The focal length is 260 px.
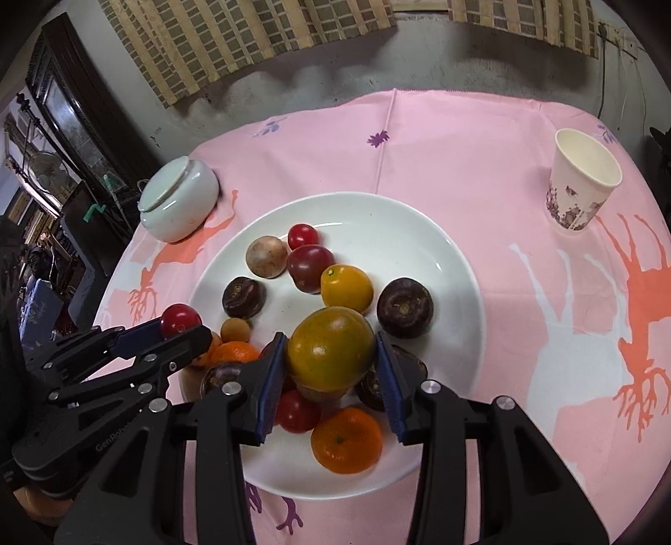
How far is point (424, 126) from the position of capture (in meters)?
0.28

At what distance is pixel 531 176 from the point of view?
20.4 centimetres

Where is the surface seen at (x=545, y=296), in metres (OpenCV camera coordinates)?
(0.173, 0.018, 0.156)

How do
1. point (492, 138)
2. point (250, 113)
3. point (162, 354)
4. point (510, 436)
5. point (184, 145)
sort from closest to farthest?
point (510, 436), point (162, 354), point (492, 138), point (250, 113), point (184, 145)

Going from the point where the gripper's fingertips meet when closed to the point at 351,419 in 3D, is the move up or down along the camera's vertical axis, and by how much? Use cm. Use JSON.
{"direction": "down", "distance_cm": 4.9}

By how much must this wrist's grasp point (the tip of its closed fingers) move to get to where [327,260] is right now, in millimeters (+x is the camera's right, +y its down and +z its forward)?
(-5, -47, 73)

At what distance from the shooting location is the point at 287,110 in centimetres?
82.0

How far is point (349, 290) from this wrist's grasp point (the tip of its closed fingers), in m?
0.05

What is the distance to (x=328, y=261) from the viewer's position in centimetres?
20.2

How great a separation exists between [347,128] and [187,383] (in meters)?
0.37

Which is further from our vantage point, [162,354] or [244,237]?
[244,237]

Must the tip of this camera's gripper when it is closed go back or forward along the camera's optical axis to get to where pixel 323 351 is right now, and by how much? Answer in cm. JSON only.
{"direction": "back", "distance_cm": 3.1}

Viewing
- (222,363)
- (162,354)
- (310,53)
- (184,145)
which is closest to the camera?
(162,354)

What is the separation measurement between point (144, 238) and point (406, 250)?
0.45m

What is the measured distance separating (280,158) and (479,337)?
0.32 m

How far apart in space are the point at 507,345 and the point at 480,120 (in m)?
0.29

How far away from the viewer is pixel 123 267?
36.0 centimetres

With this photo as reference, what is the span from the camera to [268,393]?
0.256 feet

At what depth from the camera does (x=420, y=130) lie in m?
0.28

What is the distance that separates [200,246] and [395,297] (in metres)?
0.26

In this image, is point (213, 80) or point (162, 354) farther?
point (213, 80)

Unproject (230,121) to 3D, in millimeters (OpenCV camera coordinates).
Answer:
(-431, -643, 887)

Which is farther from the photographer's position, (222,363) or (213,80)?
(213,80)

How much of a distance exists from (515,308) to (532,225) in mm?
87

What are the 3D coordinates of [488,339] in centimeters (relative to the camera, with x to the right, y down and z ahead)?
(11.6, 4.8, 16.2)

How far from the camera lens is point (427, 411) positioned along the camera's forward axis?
6.8 cm

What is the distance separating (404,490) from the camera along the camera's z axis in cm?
12.8
